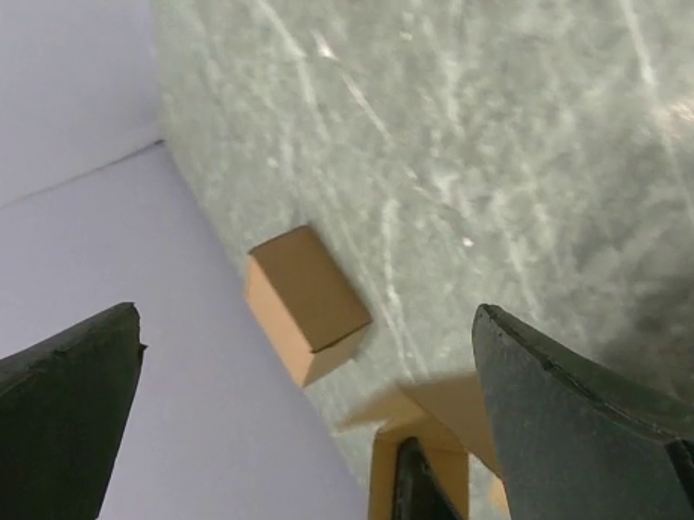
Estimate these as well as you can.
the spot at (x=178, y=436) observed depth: 30.6 inches.
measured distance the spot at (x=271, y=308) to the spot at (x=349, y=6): 11.1 inches.
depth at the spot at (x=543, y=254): 11.9 inches.
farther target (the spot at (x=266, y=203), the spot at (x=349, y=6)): The spot at (x=266, y=203).
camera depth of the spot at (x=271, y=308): 21.2 inches.
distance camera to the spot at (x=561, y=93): 9.8 inches.
